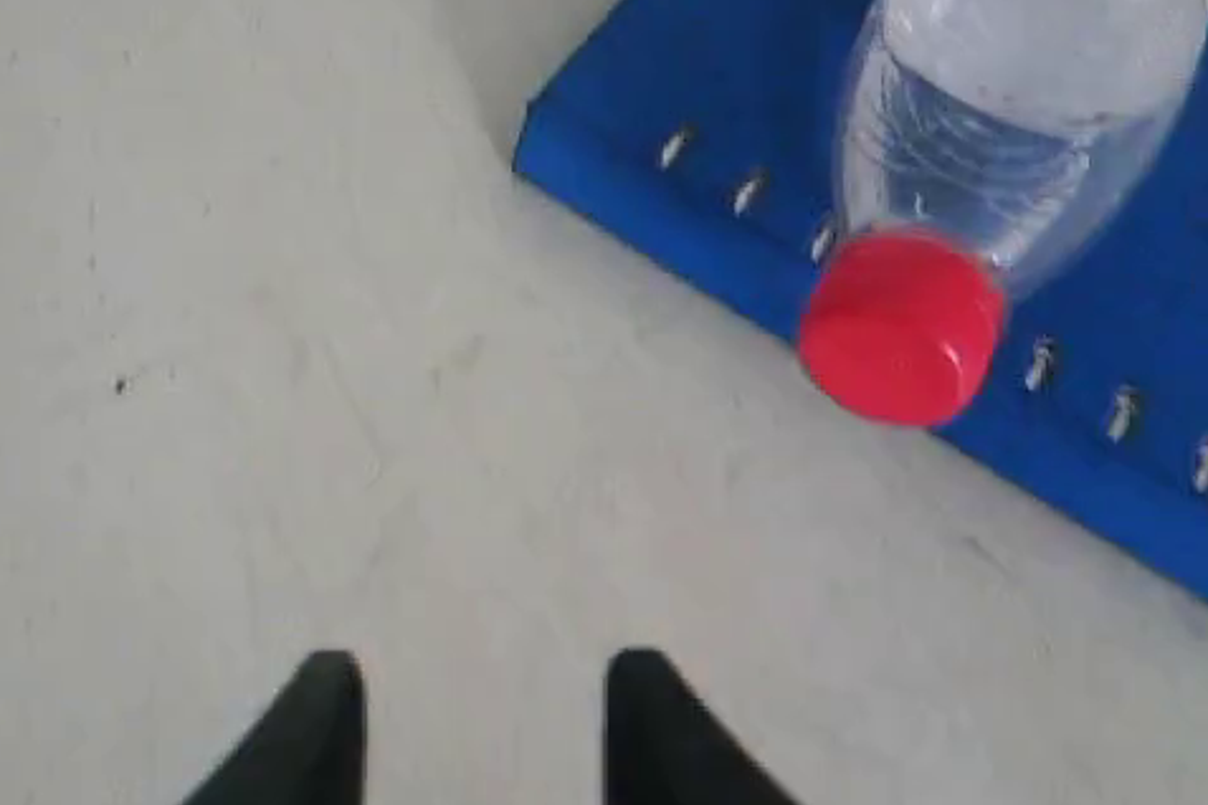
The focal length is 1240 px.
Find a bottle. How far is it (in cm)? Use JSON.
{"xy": [1026, 77], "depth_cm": 24.9}
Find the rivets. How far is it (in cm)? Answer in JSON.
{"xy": [1039, 363], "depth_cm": 26.6}
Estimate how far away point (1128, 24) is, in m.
0.244
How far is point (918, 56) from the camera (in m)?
0.260
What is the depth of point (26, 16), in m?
0.297
